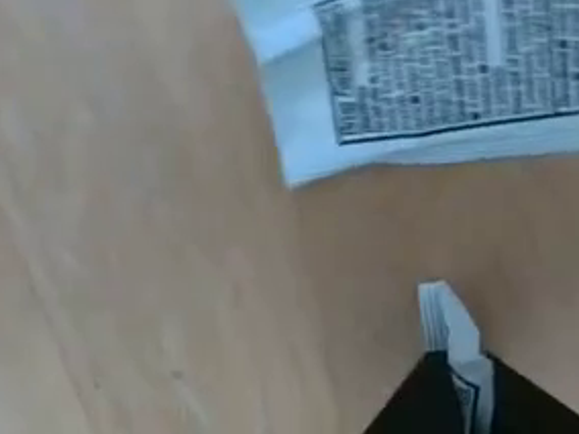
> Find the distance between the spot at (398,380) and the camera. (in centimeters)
Roughly 10.5 cm from the viewpoint.
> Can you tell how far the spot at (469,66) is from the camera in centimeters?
Estimated at 8.2 cm.
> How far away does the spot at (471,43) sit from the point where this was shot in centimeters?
I'd say 8.1 cm.
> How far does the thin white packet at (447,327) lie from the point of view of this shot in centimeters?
Its depth is about 9.8 cm.
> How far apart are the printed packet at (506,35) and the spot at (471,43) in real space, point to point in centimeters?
It comes to 0.4 cm.
